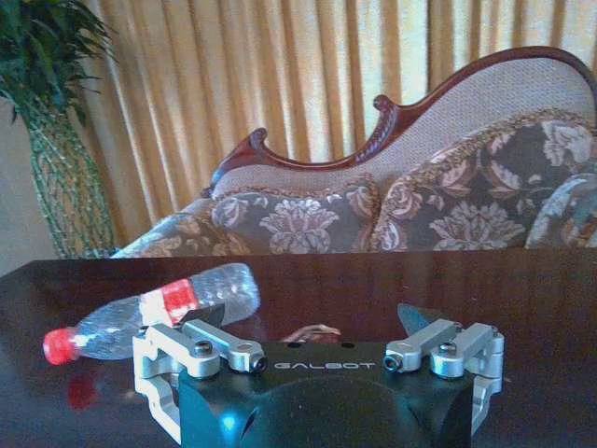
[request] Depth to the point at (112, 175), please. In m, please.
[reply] 2.54 metres.
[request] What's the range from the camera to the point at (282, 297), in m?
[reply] 0.44 metres.
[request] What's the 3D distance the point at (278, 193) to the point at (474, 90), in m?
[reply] 0.88 metres.
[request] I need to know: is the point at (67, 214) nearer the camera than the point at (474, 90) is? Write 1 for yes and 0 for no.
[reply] 0
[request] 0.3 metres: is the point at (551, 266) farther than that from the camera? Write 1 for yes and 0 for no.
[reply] 1
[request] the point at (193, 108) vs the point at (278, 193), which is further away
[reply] The point at (193, 108).
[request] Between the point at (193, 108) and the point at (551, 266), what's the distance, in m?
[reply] 2.20 metres.
